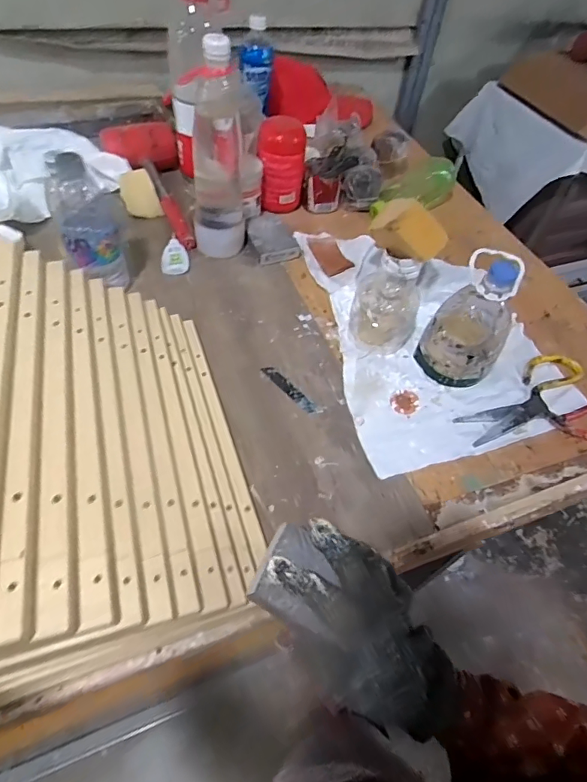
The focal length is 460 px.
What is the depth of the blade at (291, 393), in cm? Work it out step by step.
Opposite edges: (265, 367), (316, 413)
True size ≈ 9.2 cm
Size in the image = √((316 - 265)² + (413 - 367)²) = 69 px
Depth = focal length · true size / size in the image = 460 · 9.2 / 69 = 61.3 cm
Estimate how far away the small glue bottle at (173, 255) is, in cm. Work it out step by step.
Opposite edges: (173, 235), (173, 276)
True size ≈ 6.6 cm
Size in the image = 276 - 235 = 41 px
Depth = focal length · true size / size in the image = 460 · 6.6 / 41 = 74.0 cm
